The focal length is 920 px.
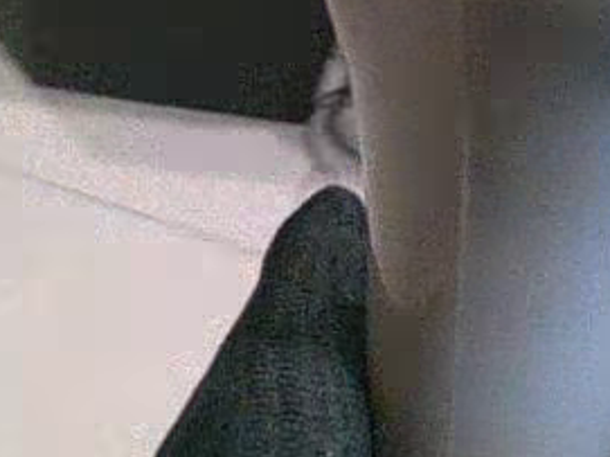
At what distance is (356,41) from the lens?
6.1cm

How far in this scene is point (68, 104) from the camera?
3.526 ft

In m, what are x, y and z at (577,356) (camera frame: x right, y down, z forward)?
(0.017, 0.008, 0.058)

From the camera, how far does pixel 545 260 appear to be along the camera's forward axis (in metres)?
0.06

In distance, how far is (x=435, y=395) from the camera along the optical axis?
0.198ft

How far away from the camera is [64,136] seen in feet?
3.40

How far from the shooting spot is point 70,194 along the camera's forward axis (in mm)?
979

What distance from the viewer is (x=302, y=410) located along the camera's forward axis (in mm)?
62

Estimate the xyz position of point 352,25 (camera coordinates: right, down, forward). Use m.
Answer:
(0.003, -0.014, 0.062)

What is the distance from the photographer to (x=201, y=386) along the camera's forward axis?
0.07 m

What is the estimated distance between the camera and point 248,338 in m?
0.07

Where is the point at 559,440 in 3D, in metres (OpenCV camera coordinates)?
(0.017, 0.014, 0.061)
